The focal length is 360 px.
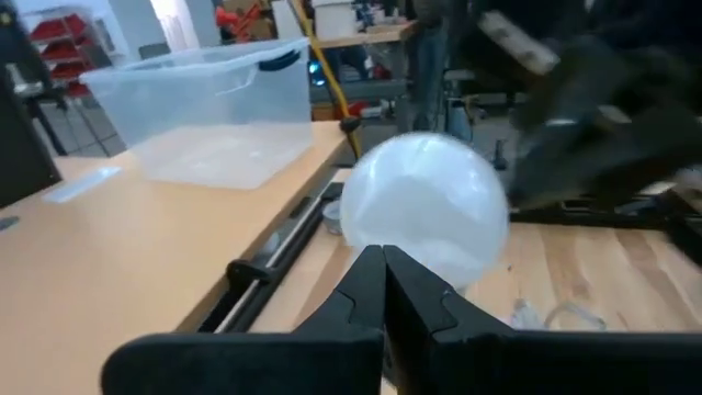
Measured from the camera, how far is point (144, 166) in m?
0.806

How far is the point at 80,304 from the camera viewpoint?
0.490 meters

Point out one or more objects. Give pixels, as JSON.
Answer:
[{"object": "lightbulb", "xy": [426, 211]}]

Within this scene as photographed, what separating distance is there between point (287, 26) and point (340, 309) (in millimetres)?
2198

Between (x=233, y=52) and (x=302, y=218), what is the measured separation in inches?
19.01

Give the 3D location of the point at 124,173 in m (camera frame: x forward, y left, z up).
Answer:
(0.929, 0.606, 0.070)

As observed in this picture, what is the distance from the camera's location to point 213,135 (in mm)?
654

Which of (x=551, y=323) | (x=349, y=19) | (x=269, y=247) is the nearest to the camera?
(x=551, y=323)

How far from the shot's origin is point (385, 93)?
2.076 meters

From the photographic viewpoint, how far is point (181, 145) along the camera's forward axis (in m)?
0.710

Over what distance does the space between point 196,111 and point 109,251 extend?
283 mm

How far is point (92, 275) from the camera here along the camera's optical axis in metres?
0.542

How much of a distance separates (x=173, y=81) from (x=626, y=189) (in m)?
0.654

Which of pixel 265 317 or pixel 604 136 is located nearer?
pixel 604 136

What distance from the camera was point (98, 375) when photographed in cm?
38.5

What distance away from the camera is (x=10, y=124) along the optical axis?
2.591ft

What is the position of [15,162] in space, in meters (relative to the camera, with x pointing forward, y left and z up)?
(0.818, 0.788, 0.088)
